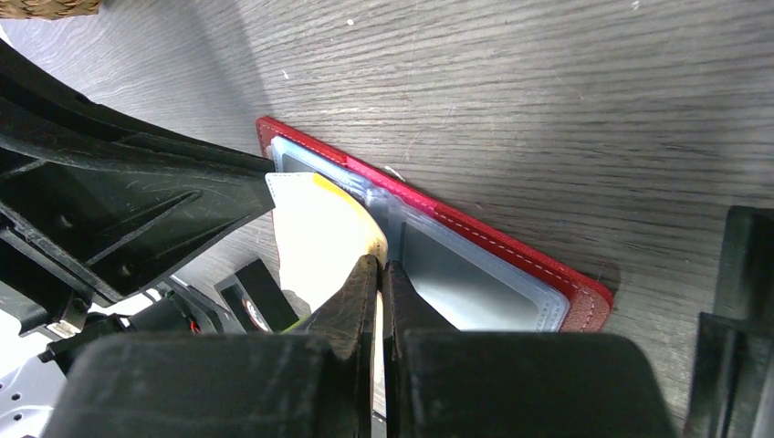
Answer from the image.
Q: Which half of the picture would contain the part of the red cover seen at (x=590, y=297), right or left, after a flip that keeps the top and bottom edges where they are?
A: Left
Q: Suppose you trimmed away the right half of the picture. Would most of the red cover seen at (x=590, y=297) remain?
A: No
